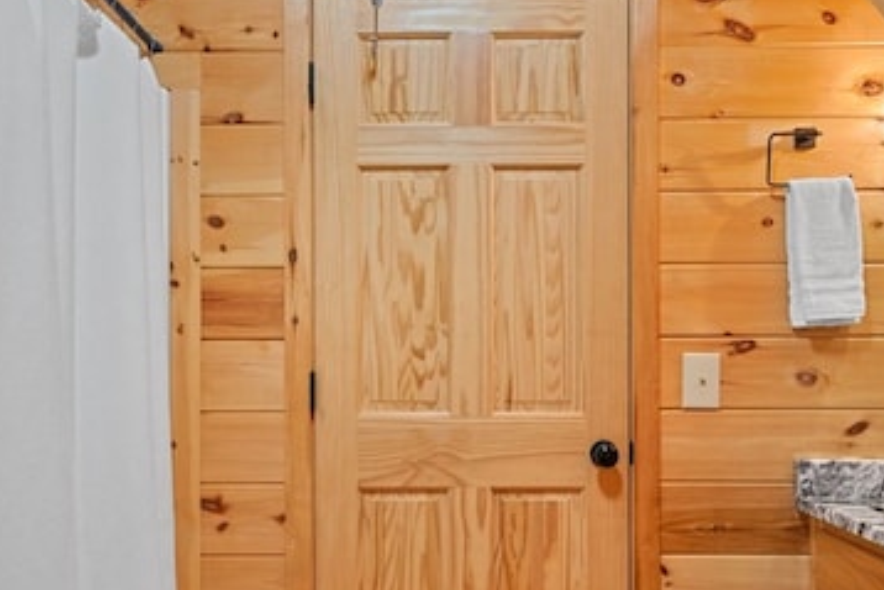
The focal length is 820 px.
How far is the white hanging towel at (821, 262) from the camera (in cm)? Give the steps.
Edges: (821, 177), (827, 328)
Physical span ≈ 35.5 cm
Apparent span = √((827 − 821)² + (328 − 177)²) = 151 px
Distance = focal length × physical span ÷ apparent span = 820 × 35.5 ÷ 151 = 192.8 cm
